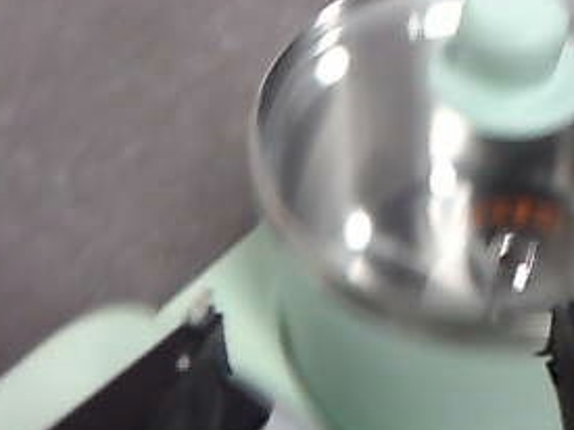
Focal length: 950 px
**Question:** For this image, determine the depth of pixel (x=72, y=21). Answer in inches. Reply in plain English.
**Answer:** The depth is 23.1 inches.

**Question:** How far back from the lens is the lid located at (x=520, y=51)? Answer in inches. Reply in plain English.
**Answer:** It's roughly 9.9 inches from the lens.

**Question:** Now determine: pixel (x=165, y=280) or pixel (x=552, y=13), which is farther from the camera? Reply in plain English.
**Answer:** The farther one is pixel (x=165, y=280).

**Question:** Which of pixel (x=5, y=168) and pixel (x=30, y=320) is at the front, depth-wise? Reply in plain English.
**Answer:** That's pixel (x=30, y=320).

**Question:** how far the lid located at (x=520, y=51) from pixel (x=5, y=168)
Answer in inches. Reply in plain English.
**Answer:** Best guess: 13.0 inches.

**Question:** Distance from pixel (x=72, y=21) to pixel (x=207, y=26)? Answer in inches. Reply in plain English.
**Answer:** 3.3 inches or so.

